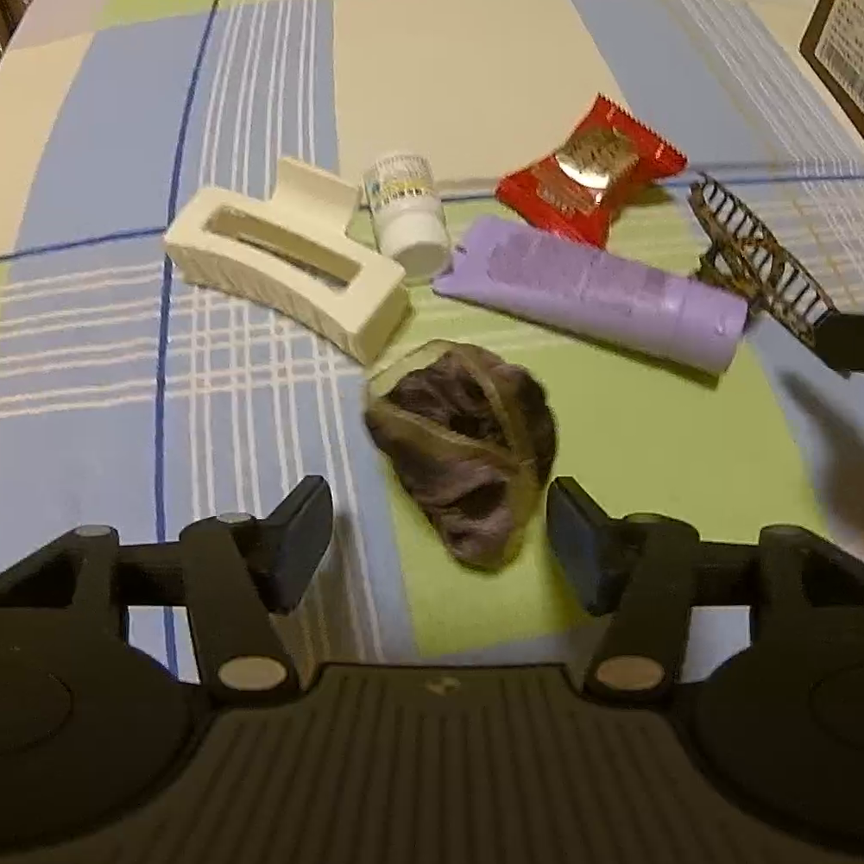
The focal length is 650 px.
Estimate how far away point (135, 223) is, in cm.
23.8
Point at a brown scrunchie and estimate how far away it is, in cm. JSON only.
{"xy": [462, 421], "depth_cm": 14.7}
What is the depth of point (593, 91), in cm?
30.0
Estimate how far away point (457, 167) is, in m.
0.265
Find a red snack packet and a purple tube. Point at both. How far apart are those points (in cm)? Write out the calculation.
Red snack packet: pixel (572, 191), depth ≈ 24.1 cm
Purple tube: pixel (520, 268), depth ≈ 22.5 cm
Offset across the image ≈ 4.0 cm
Depth offset = 24.1 - 22.5 = 1.6 cm
Straight-line distance = √(offset across the image² + depth offset²) = √(4.0² + 1.6²) = 4.3 cm
